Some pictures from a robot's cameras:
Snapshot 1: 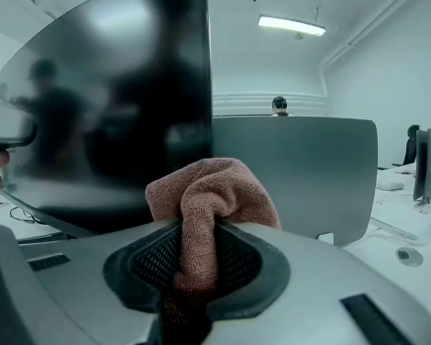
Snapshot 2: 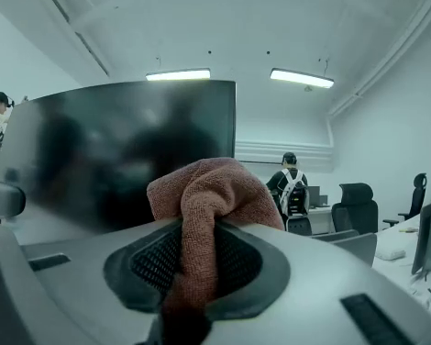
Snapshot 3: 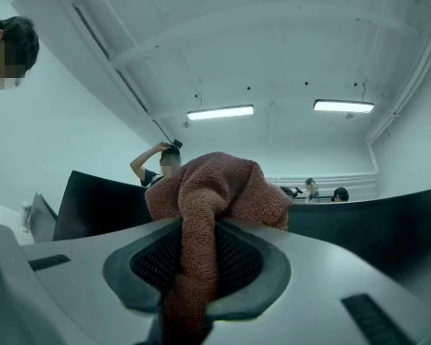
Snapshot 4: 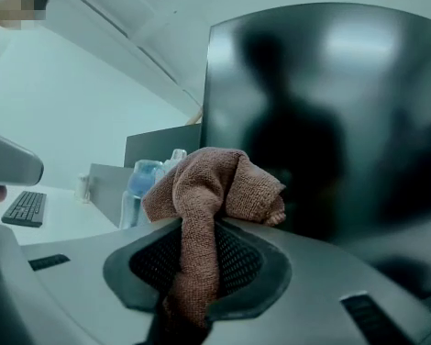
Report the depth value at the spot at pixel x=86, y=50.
3.2 feet.
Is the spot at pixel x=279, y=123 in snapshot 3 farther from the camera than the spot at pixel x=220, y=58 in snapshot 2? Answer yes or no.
Yes.
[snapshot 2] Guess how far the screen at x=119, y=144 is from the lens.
0.5 feet.
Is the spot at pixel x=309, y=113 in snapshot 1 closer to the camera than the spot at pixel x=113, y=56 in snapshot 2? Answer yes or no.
No.
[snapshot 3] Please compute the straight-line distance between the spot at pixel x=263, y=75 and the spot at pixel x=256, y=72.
0.5 feet.
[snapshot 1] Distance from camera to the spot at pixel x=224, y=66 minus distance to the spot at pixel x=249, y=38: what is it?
1.8 feet.
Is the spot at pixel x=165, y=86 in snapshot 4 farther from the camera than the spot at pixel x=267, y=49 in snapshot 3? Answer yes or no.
Yes.
